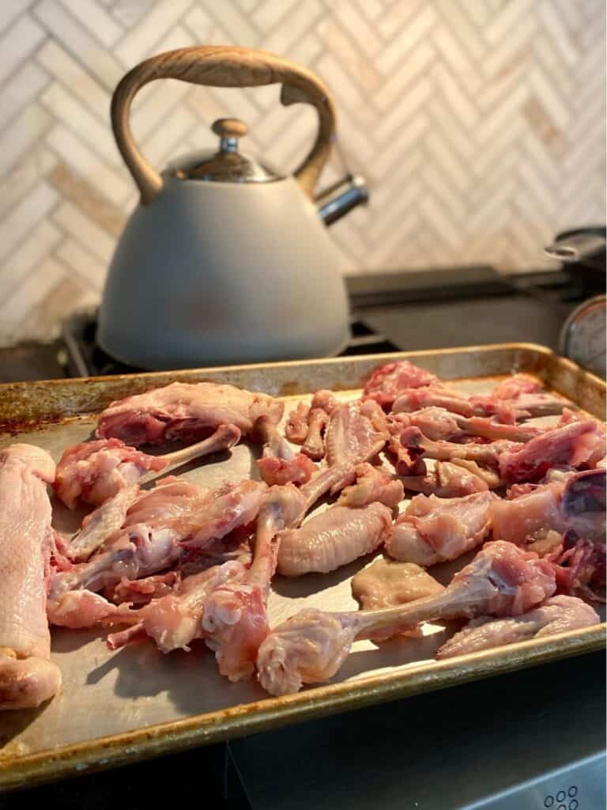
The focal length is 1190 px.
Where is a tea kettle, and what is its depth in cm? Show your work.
Pixel: (226, 233)
Edges: (216, 362), (243, 48)
Apparent size = sqrt((243 - 216)^2 + (362 - 48)^2) = 315 px
Real size ≈ 24.6 cm
Distance = focal length * real size / apparent size = 1190 * 24.6 / 315 = 92.9 cm
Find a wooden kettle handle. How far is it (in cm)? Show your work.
Pixel: (222, 76)
Edges: (111, 104), (330, 97)
Apparent size = sqrt((330 - 111)^2 + (104 - 97)^2) = 219 px
Real size ≈ 16.8 cm
Distance = focal length * real size / apparent size = 1190 * 16.8 / 219 = 91.3 cm
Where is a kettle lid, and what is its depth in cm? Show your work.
Pixel: (224, 160)
Edges: (168, 164), (281, 176)
Apparent size = sqrt((281 - 168)^2 + (176 - 164)^2) = 114 px
Real size ≈ 9.1 cm
Distance = focal length * real size / apparent size = 1190 * 9.1 / 114 = 95.0 cm
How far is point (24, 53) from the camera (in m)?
1.083
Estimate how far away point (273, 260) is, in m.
0.927
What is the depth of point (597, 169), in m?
1.405
